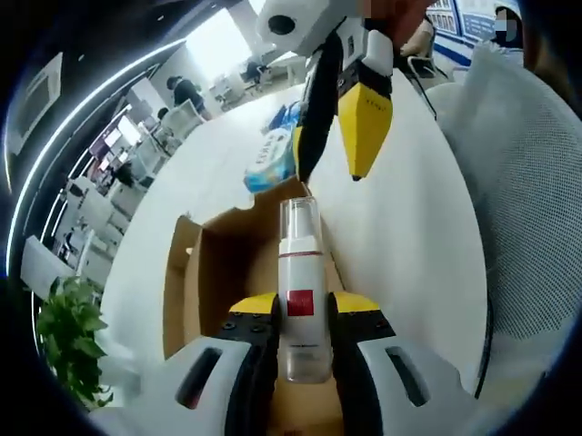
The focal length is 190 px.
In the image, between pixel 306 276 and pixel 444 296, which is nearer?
pixel 306 276

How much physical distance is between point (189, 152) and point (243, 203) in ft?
2.064

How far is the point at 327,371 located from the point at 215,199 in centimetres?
42.6

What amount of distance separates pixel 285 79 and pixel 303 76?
89.25 inches

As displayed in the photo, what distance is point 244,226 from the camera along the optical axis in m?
0.252

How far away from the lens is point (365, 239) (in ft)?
0.795

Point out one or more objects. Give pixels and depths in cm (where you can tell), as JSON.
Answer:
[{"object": "white bottle", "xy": [300, 272], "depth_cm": 10.6}, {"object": "white mesh chair", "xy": [519, 183]}, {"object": "box", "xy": [240, 250], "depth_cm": 28.4}]

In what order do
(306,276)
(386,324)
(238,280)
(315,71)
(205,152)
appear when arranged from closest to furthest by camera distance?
1. (386,324)
2. (306,276)
3. (315,71)
4. (238,280)
5. (205,152)

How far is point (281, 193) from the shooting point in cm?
22.9

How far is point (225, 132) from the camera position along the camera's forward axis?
2.292 feet

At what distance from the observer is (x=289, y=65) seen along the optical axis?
1.731 meters

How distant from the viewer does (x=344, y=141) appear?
0.096 metres

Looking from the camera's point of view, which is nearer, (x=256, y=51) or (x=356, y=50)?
(x=356, y=50)

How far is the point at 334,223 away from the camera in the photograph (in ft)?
0.898

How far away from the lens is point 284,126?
36.6 centimetres

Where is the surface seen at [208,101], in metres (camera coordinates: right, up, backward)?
(-2.024, 2.448, -3.455)

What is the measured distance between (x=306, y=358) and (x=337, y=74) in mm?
209

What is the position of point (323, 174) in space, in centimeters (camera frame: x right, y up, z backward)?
(4.3, 6.4, -34.0)
